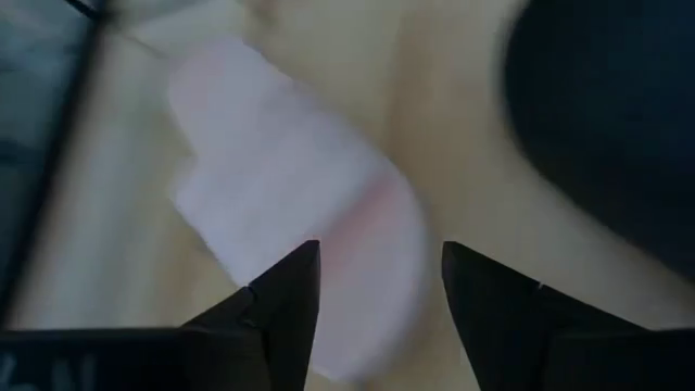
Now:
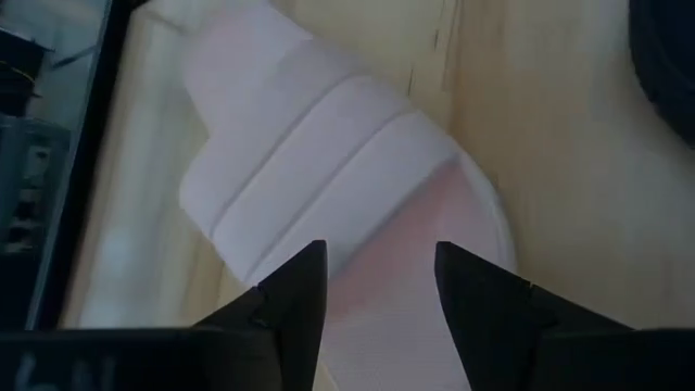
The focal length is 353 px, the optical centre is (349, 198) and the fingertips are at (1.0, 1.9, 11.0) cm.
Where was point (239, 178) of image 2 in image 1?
[226, 184]
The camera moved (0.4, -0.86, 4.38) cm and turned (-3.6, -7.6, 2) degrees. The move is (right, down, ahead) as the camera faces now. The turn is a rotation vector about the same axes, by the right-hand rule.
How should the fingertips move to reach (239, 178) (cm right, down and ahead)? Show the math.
Same point in image 1: (226, 184)
Lens distortion: small
With the camera's turn undone = (226, 184) rotated by (3.6, 7.6, -2) degrees = (275, 166)
Disparity in x = 275 - 239 = 36 px
Pixels from centre = 275 - 349 = -74 px
Depth = (focal length * move right - pixels from centre * move ahead) / disparity = (353 * 0.4 - (-74) * 4.38) / 36 = (141.2 - (-324.12)) / 36 = 465.32 / 36 = 12.9 cm
Right of the camera = (x - centre x) * depth / focal length = (239 - 349) * 12.9 / 353 = -4.0 cm
Down from the camera = (y - centre y) * depth / focal length = (178 - 198) * 12.9 / 353 = -0.7 cm
Offset = (right, down, depth) - fingertips = (-4.0, -0.7, 12.9) - (1.0, 1.9, 11.0) = (-5.0, -2.6, 1.9) cm
Between the fingers? no
